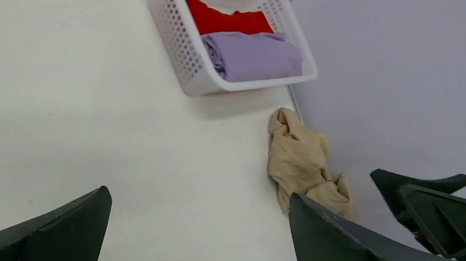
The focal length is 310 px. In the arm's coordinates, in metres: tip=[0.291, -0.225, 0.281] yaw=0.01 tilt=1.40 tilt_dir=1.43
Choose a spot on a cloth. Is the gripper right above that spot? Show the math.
Cloth: at (241, 56)
Where the gripper would land: (45, 258)
Gap right in the picture ~ 0.197 m
Gap up in the picture ~ 0.334 m
Picture right, in the arm's axes = (cos(yaw), sin(yaw)) = (cos(0.01), sin(0.01)) = (1.000, 0.010)
Picture up, in the arm's axes = (-sin(yaw), cos(yaw)) = (-0.010, 1.000)
Move = gap right * picture right + gap up * picture up = 0.197 * (1.000, 0.010) + 0.334 * (-0.010, 1.000) = (0.194, 0.336) m
New position = tip + move = (0.291, -0.225) + (0.194, 0.336) = (0.485, 0.111) m
Distance to move = sqrt(0.194**2 + 0.336**2) = 0.388 m
Lined up (within 0.02 m)? 0.388 >= 0.02, so no
